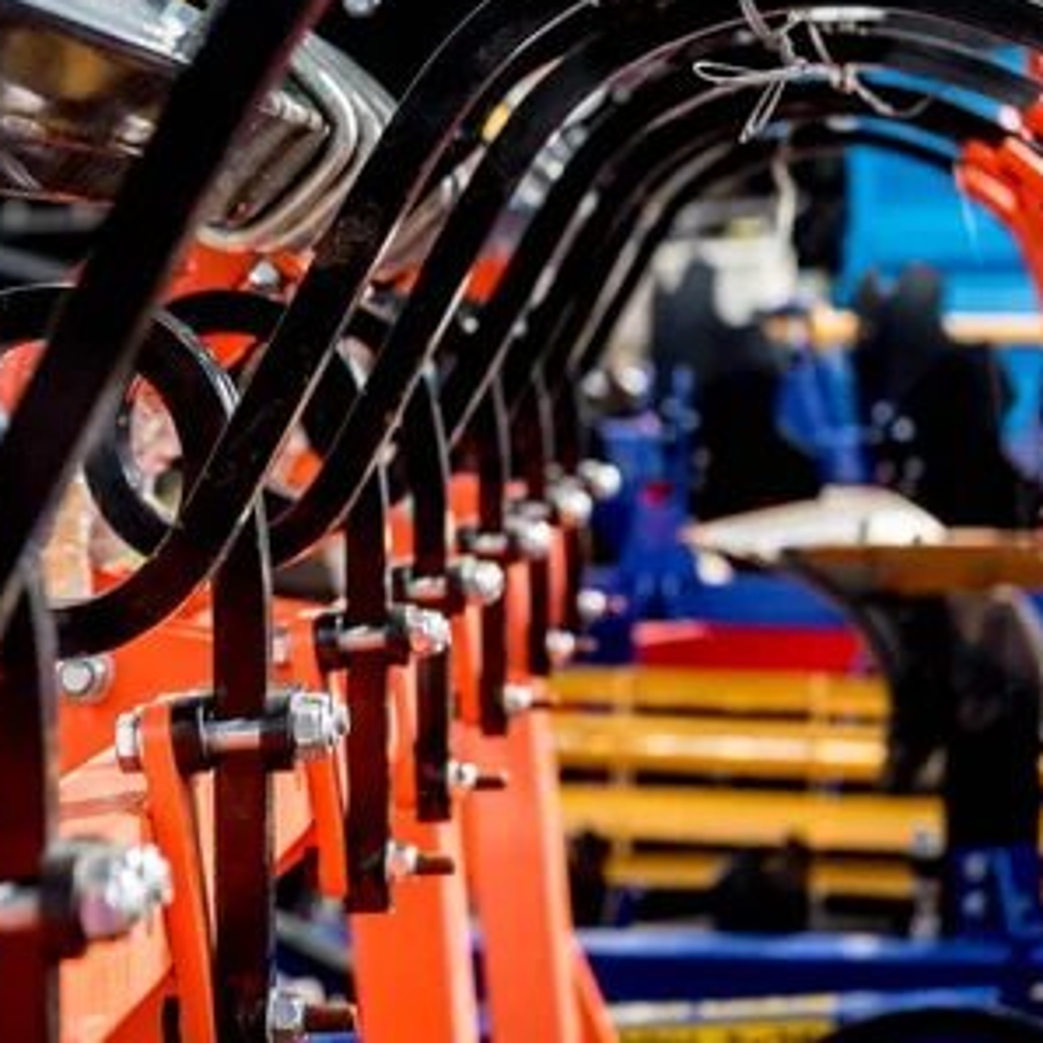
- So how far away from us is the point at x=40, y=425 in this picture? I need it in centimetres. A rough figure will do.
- Approximately 130cm.
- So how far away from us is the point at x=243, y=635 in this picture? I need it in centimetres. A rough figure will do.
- Approximately 169cm.
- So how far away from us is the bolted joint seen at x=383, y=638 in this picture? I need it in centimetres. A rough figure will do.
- Approximately 194cm.
